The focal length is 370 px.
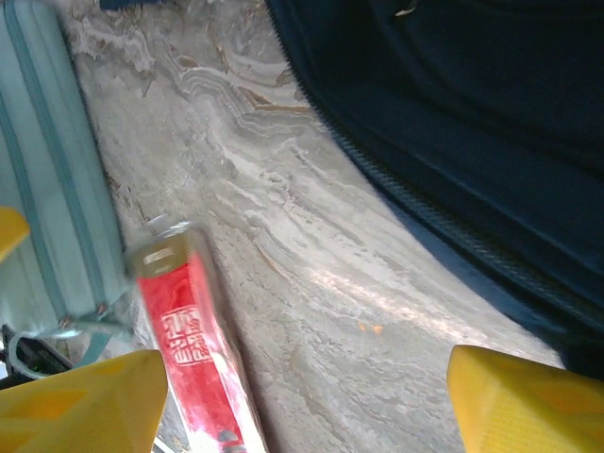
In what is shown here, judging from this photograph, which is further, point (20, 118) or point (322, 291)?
point (20, 118)

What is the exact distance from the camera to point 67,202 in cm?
24.0

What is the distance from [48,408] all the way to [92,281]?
0.643 feet

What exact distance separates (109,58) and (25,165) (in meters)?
0.086

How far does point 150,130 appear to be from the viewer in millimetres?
224

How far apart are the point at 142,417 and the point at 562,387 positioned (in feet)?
0.291

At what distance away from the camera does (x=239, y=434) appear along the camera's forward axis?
0.717 ft

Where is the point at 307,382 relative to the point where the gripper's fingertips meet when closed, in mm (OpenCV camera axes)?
(1, 48, 102)

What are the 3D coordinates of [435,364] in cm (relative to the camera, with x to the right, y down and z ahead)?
(5.5, 5.8, 15.5)

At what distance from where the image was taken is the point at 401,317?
0.521ft

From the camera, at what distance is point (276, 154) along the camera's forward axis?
7.01 inches

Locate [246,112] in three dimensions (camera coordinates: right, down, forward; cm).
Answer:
(-2.9, -5.6, 18.3)

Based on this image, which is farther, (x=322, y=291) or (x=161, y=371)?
(x=322, y=291)

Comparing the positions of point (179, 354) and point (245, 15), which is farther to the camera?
point (179, 354)

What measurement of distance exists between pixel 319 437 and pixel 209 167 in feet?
0.520

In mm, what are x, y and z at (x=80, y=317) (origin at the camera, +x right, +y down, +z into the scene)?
(-150, 61, 245)

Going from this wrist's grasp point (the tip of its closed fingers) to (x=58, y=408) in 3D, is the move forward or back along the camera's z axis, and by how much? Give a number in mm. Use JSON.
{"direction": "back", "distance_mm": 21}

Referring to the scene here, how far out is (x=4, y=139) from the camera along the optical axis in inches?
8.96

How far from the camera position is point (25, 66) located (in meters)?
0.234

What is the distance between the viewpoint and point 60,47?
248 mm

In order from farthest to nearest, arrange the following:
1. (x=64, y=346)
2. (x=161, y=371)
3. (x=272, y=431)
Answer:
(x=64, y=346), (x=272, y=431), (x=161, y=371)

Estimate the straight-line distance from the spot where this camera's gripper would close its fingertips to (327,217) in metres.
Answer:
0.086

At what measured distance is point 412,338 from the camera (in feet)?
0.518

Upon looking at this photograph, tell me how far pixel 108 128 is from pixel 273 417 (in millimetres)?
214

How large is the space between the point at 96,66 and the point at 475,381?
276 millimetres

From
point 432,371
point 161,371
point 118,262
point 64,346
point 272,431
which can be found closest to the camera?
point 161,371

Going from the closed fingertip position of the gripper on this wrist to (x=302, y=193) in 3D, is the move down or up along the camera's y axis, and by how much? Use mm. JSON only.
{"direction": "up", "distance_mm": 51}
